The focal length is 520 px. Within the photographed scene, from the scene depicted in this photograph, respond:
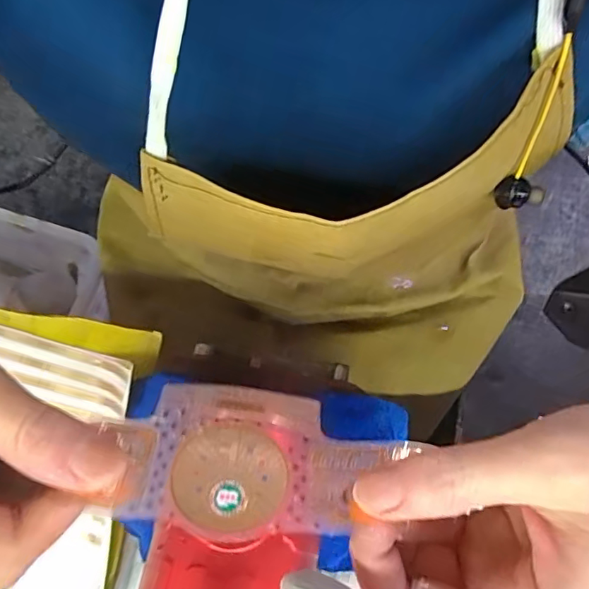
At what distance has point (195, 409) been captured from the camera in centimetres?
19.2

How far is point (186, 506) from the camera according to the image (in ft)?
0.56

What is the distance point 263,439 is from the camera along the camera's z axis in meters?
0.19

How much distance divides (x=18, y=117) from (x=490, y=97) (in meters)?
1.19

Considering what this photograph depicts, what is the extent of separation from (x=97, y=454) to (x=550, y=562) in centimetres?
14.4

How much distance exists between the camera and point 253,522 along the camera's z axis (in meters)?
0.17

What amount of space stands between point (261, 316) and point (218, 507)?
310 mm

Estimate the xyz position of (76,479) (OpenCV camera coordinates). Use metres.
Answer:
(-0.069, 0.059, 0.162)

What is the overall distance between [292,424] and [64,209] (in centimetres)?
100.7

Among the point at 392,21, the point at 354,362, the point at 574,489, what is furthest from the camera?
the point at 354,362

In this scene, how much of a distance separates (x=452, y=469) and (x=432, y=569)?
0.184 ft

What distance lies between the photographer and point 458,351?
1.531 ft

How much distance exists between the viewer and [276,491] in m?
0.17

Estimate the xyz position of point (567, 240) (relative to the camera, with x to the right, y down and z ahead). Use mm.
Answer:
(554, -108, 1047)

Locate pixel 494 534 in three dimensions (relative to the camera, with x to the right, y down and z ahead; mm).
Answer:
(78, 94, 196)

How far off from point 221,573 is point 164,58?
0.21 metres

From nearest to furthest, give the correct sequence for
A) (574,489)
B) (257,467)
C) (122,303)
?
(574,489) < (257,467) < (122,303)

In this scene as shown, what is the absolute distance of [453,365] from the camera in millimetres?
468

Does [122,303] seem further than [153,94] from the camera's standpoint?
Yes

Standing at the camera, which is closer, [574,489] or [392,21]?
[574,489]

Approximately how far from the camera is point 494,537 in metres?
0.20

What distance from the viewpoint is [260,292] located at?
1.330ft

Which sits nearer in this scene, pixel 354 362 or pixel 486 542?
pixel 486 542
